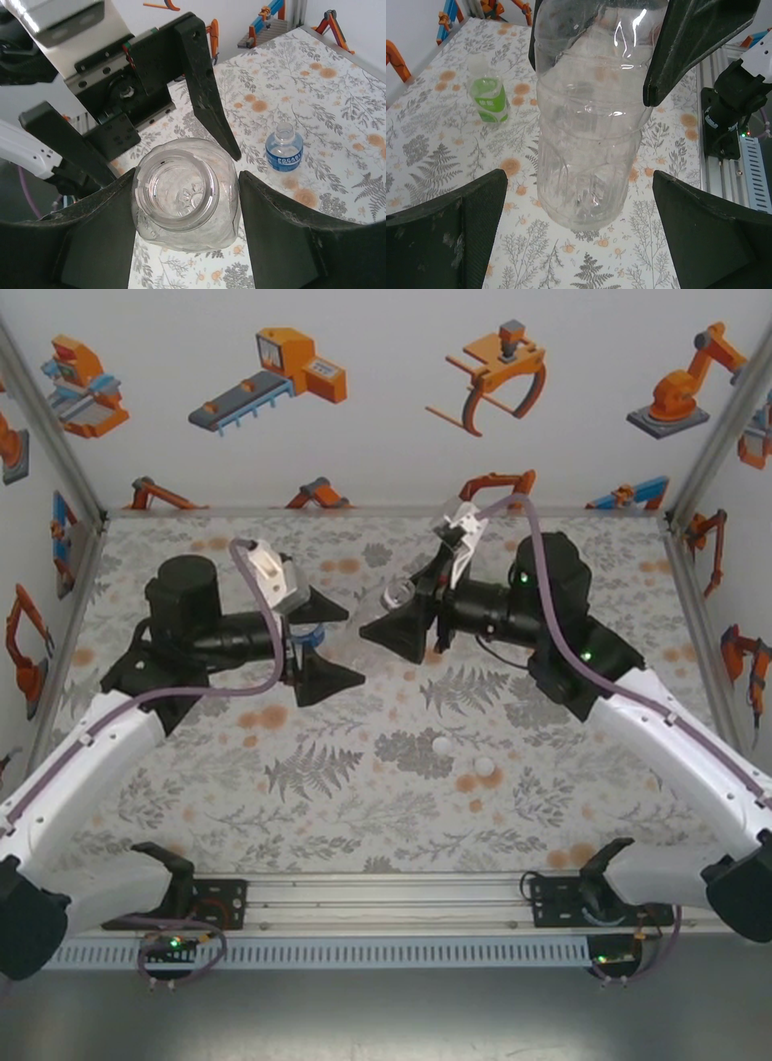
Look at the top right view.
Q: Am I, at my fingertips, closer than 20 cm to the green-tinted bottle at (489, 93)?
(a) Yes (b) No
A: b
